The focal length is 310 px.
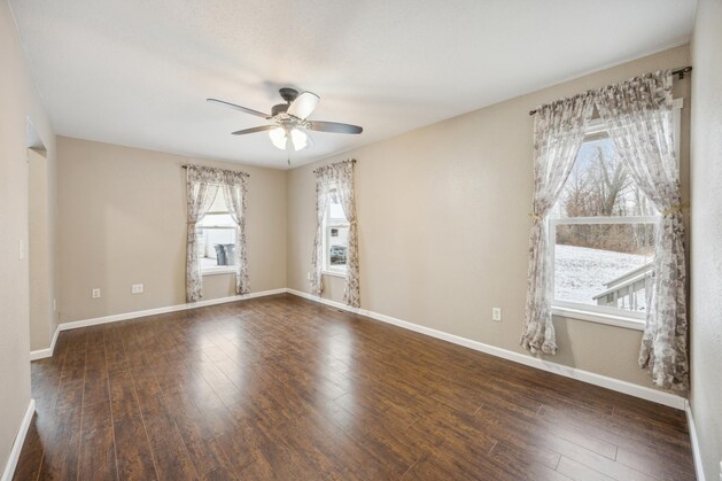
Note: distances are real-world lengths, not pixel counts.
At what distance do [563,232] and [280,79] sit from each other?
2.88m

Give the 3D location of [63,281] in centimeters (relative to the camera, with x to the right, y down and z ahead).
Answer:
(-403, 56, 415)

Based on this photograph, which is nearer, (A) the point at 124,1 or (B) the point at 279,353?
(A) the point at 124,1

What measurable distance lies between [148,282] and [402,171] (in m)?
4.29

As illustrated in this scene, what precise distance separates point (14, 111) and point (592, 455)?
4159mm

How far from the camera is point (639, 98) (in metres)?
2.29

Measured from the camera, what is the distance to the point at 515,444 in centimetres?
190

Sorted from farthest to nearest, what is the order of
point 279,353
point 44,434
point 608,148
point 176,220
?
point 176,220 → point 279,353 → point 608,148 → point 44,434

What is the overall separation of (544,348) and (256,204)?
524cm

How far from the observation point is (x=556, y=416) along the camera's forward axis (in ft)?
7.20

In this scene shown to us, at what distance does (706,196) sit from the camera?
5.22ft

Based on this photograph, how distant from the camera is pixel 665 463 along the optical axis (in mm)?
1755

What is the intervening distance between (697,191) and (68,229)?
6.47 meters

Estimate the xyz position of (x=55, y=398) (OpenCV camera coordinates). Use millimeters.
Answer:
(-2420, 1255, 2432)

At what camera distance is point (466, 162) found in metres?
3.45

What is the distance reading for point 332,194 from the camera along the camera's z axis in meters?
5.51

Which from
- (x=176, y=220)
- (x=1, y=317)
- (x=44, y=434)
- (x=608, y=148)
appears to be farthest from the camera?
(x=176, y=220)

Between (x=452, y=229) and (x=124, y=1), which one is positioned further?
(x=452, y=229)

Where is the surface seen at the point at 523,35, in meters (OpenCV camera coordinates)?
(1.10, -1.39, 2.06)

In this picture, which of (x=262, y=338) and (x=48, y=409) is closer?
(x=48, y=409)

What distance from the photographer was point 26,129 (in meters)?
2.35

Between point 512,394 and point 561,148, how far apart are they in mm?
2133

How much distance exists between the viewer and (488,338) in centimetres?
330
